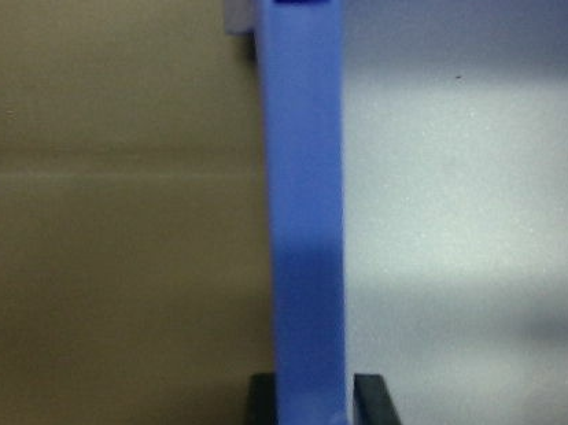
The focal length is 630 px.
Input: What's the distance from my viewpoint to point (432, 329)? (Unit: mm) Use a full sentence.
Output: From the viewpoint of this photo, point (432, 329) is 261 millimeters away.
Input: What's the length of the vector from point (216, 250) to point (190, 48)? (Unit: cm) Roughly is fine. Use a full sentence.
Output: Point (190, 48) lies at a distance from point (216, 250) of about 8 centimeters.
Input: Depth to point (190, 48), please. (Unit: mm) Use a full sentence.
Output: In this image, the depth of point (190, 48) is roughly 238 millimeters.
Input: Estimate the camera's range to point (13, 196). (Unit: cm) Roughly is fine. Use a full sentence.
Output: The camera is separated from point (13, 196) by 25 centimeters.
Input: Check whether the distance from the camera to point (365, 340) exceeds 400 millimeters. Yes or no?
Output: No
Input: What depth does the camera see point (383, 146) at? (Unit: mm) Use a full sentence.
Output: The z-distance from the camera to point (383, 146) is 242 millimeters.
